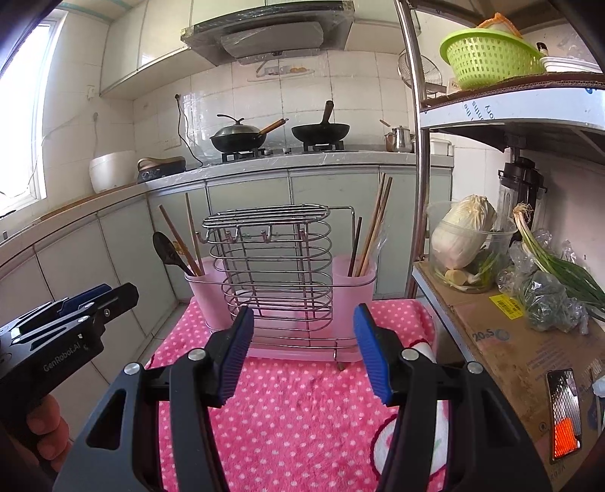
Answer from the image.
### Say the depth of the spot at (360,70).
~120.7 cm.

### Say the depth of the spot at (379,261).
~113.0 cm.

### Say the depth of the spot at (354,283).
~27.3 cm.

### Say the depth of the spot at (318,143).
~116.2 cm.

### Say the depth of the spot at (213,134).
~142.6 cm.

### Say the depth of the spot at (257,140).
~116.3 cm.

